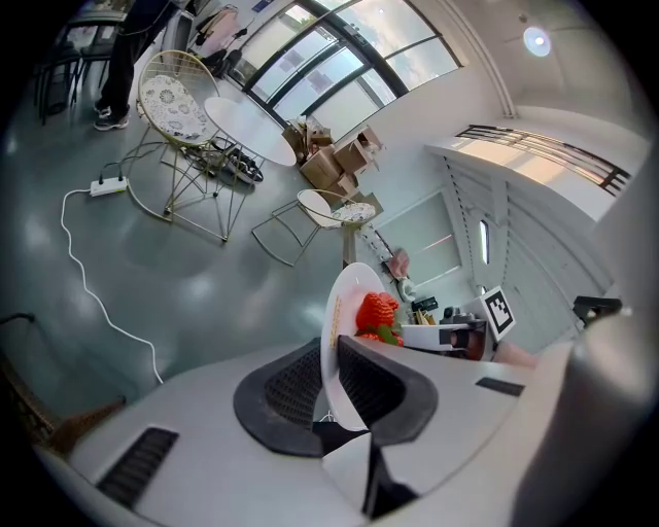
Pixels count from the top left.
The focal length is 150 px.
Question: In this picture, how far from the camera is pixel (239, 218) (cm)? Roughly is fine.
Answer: 106 cm

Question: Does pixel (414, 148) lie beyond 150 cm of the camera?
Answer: yes

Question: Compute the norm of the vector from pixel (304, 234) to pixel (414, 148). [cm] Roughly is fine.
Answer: 321 cm

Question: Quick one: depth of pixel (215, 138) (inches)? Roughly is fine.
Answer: 40 in

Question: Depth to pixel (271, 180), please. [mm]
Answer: 1635 mm

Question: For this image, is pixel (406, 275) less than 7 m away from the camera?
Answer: yes

